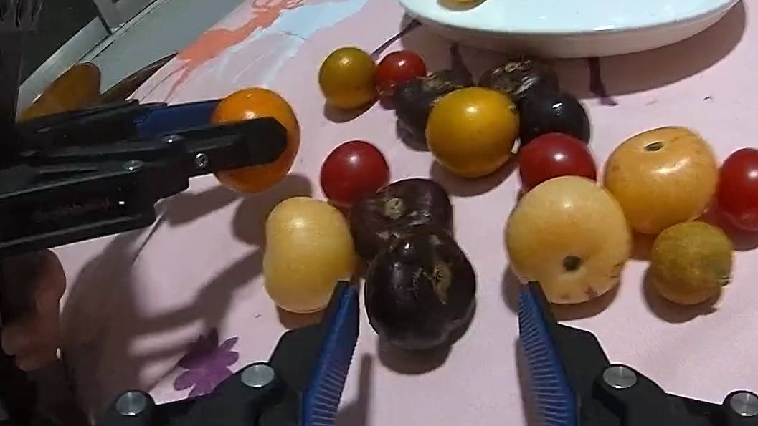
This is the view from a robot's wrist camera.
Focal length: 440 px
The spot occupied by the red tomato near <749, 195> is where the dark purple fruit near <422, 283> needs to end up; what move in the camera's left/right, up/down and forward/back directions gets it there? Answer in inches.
4.4 inches to the right / 0.9 inches up / 0.1 inches forward

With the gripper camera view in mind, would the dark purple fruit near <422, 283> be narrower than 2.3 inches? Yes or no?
yes

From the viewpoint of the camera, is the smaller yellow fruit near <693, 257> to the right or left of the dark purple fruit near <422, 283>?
right

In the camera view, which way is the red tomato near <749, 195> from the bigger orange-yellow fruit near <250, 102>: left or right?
right

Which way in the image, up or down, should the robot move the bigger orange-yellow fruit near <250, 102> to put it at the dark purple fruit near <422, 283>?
down

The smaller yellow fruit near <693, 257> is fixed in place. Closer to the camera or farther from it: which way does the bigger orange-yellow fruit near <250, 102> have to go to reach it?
closer

